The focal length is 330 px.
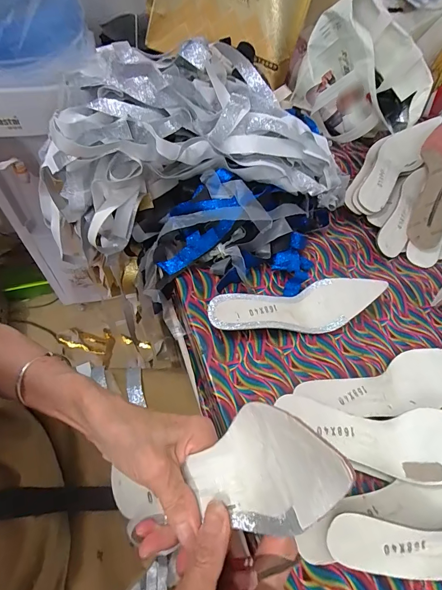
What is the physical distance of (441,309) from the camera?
20.97 inches

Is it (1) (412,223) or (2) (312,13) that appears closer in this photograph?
(1) (412,223)

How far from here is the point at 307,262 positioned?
0.548 meters

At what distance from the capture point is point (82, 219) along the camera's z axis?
582mm

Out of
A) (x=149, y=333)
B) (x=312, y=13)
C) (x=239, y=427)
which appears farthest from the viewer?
(x=149, y=333)

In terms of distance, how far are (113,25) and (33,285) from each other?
34.09 inches

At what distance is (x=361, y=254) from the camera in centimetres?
57.6

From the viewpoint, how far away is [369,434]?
39.5 cm

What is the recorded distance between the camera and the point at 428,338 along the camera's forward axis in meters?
0.506

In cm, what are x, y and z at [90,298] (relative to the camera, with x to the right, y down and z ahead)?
(-47.2, 1.1, 117.5)

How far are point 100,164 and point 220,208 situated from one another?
0.648 feet

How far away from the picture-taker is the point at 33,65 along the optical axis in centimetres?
54.1

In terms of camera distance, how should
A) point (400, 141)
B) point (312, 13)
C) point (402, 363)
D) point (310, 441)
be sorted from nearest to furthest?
point (310, 441) → point (402, 363) → point (400, 141) → point (312, 13)

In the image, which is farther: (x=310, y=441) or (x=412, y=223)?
(x=412, y=223)

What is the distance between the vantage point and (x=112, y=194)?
52.8 cm

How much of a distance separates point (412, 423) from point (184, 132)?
20.05 inches

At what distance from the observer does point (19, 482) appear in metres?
0.340

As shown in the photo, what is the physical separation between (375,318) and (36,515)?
1.633 feet

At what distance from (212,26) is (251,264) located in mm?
646

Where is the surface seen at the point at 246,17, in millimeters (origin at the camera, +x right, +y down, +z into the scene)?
(59, -646, 749)

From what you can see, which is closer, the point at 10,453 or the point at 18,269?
the point at 10,453

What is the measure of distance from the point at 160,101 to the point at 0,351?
40.0 centimetres

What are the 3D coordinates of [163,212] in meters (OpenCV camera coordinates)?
(-0.094, -0.135, 0.529)
